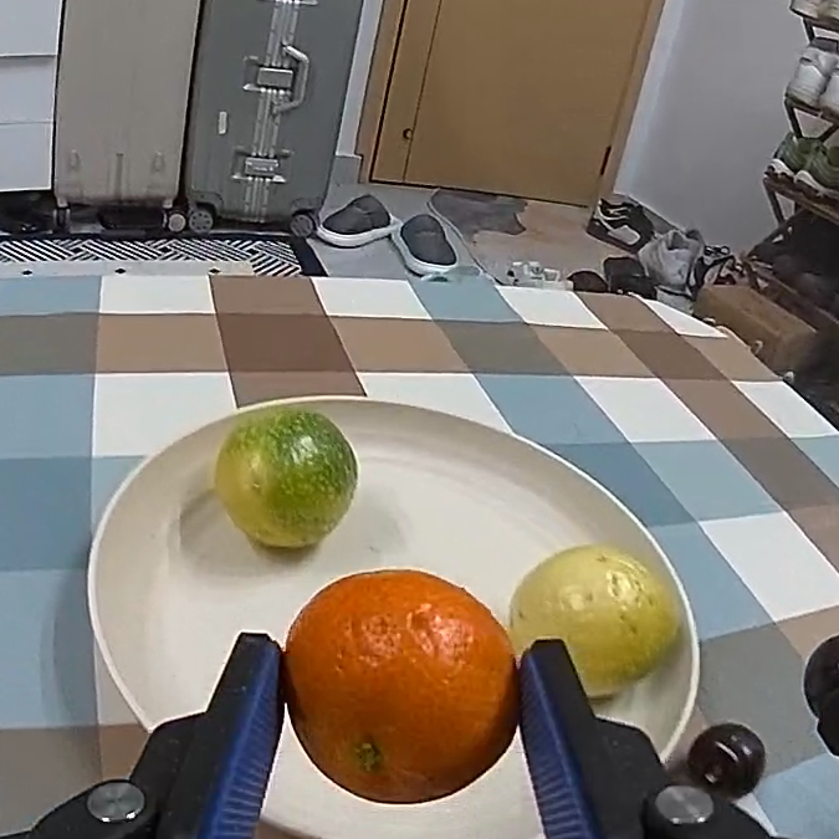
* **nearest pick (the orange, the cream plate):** the orange
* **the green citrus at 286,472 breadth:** 5.3 centimetres
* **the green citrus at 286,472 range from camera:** 27.3 centimetres
